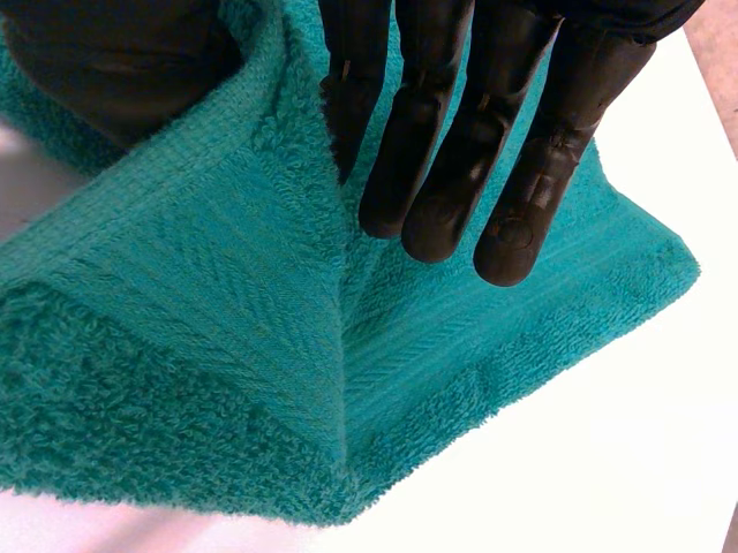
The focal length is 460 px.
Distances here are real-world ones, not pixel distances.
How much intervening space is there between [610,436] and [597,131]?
217 millimetres

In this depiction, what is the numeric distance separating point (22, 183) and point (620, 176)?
1.204 feet

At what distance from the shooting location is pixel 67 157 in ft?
0.42

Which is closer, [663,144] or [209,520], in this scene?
[209,520]

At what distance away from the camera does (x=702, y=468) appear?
12.56 inches

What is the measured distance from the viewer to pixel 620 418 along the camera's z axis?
272mm

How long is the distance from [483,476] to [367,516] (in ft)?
0.21

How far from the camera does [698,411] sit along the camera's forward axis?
33.5 centimetres

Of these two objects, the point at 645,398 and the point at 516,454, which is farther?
the point at 645,398

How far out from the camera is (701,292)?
39.1 centimetres

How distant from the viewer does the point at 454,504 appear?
0.18m

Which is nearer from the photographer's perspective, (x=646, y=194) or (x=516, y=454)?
(x=516, y=454)

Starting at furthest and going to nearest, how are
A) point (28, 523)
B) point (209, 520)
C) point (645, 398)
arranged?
1. point (645, 398)
2. point (209, 520)
3. point (28, 523)

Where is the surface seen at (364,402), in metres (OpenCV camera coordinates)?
(0.000, 0.045, 0.157)

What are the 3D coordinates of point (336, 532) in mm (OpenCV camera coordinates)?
(-10, 88, 152)

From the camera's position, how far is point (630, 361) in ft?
0.96

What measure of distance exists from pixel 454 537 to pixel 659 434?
192mm

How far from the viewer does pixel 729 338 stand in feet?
1.33

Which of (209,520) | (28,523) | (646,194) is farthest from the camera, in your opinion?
(646,194)

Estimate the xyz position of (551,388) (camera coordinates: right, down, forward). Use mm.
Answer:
(98, 61, 238)

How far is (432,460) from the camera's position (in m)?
0.18

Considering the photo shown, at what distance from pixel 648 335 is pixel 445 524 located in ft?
0.72
